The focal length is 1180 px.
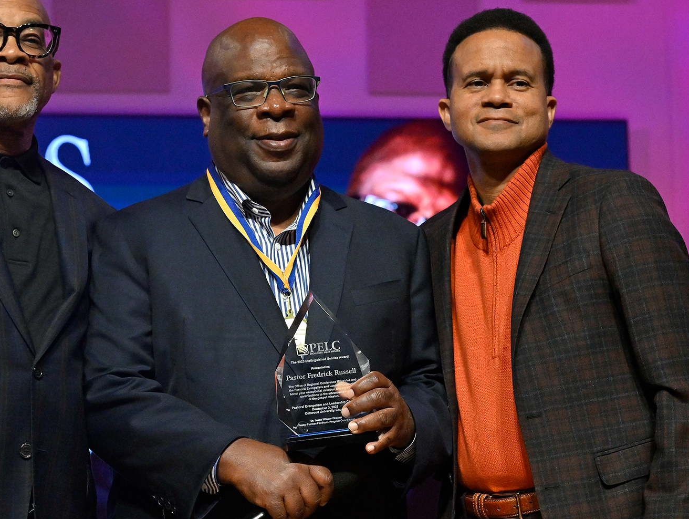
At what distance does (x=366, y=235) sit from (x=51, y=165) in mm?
762

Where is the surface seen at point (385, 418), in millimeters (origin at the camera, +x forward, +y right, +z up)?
(2132, 74, -288)

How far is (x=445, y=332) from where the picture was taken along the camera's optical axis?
2536 mm

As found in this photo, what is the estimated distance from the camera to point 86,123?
4.70 metres

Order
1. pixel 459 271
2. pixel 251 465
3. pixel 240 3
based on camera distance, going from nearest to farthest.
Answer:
pixel 251 465, pixel 459 271, pixel 240 3

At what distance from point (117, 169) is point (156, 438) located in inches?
105

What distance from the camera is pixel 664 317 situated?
2.29 m

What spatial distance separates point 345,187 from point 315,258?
240cm

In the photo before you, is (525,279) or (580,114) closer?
(525,279)

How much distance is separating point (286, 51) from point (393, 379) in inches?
28.1

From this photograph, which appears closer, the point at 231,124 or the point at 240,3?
the point at 231,124

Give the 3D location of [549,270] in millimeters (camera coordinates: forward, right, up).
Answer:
(2426, 424, -22)

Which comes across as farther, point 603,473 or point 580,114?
point 580,114

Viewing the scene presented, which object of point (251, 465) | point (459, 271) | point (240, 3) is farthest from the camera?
point (240, 3)

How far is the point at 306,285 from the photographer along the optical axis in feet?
7.88

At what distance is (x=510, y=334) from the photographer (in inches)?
95.7

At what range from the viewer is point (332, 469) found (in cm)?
220

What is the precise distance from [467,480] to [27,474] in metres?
0.88

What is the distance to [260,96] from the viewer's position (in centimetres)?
241

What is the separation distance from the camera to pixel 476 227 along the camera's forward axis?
2618mm

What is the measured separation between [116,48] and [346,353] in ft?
9.85

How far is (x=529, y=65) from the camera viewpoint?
8.37 feet

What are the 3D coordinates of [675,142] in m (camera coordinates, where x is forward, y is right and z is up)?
(4.94, 1.41, 0.50)
